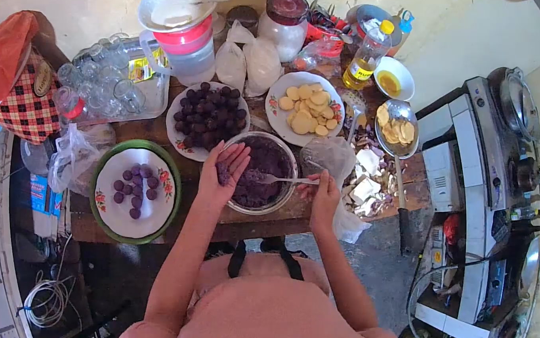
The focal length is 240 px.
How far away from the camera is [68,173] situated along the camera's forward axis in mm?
480

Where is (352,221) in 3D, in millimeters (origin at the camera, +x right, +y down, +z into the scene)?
(202, 128, 562)

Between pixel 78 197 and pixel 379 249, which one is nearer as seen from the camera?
pixel 78 197

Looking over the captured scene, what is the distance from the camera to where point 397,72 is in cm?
67.0

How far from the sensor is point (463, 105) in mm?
1008

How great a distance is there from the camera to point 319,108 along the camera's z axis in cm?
61.8

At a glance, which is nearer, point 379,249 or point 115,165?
point 115,165

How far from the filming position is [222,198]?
1.394 feet

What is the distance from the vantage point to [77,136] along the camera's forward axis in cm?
42.3

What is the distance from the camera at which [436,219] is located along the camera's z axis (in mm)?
1497

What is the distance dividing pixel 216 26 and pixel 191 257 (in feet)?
1.851

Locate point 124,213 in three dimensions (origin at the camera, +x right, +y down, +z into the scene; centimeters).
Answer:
(-34.1, 11.1, 50.1)

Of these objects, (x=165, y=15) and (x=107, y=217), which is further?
(x=107, y=217)

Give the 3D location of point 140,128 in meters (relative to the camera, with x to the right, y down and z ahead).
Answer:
(-0.362, -0.110, 0.609)

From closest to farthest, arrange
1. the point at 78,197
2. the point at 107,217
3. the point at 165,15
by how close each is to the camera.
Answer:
the point at 165,15
the point at 107,217
the point at 78,197

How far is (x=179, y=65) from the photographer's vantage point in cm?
52.4

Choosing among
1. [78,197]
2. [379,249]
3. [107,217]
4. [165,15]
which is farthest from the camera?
[379,249]

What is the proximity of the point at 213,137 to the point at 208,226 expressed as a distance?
238 millimetres

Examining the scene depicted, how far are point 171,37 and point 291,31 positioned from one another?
31.5cm

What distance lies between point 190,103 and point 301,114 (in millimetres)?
285

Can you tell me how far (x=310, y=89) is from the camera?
0.610 meters

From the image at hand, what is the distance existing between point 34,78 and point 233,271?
74.1cm

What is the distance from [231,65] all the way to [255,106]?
0.133 m
